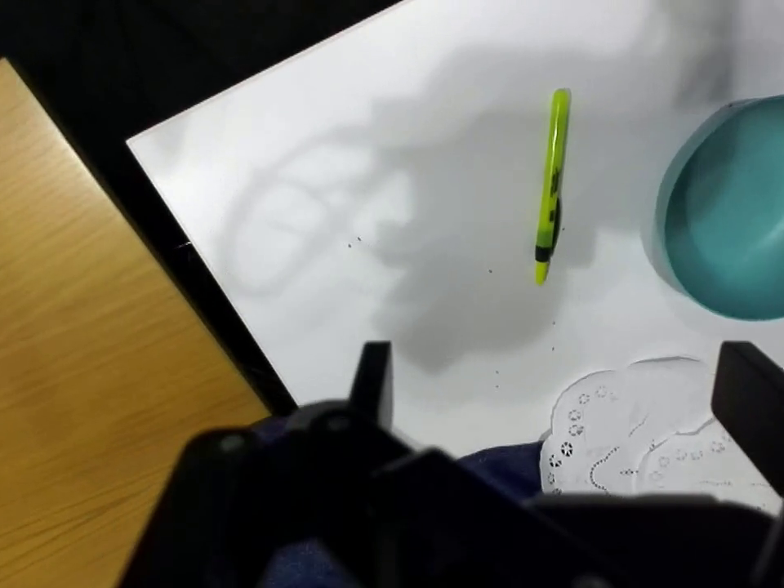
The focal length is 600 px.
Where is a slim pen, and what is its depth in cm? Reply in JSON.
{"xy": [551, 187], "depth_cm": 47.1}
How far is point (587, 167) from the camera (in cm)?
48.1
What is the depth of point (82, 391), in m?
0.533
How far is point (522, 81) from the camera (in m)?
0.455
